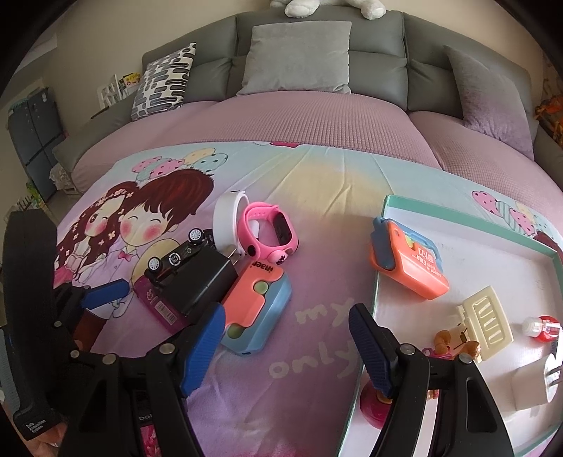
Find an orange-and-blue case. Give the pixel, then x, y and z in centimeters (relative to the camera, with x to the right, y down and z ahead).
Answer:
(408,264), at (7.5, 1.0, 11.6)

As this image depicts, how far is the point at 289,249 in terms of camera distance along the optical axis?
0.169m

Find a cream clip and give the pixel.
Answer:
[487, 322]

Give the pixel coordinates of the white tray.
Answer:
[475, 253]

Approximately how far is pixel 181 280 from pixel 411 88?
96.2 centimetres

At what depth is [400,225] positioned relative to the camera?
0.133m

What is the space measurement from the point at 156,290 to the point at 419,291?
0.205m

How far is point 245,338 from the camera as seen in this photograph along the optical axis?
0.129 metres

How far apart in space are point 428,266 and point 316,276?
8.6 cm

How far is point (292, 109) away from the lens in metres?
0.447

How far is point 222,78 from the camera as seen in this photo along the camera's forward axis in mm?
747

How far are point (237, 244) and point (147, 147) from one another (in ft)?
1.855

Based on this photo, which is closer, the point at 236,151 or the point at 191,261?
the point at 191,261

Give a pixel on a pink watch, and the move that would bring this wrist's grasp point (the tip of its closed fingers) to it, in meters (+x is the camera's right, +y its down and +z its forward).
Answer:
(267, 229), offset (-0.017, -0.055, 0.073)

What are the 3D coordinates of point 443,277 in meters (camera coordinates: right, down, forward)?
(0.115, 0.021, 0.126)

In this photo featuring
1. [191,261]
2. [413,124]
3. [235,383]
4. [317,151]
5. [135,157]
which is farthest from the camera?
[413,124]

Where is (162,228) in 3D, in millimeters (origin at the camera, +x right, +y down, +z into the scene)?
(-141, -23, 218)

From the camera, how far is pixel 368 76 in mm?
569

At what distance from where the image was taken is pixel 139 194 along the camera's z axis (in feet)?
0.864

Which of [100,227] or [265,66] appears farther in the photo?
[265,66]

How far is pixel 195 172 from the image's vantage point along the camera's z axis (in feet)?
0.919

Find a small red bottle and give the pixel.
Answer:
(544, 325)

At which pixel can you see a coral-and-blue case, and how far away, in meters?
[257,309], 0.140 meters
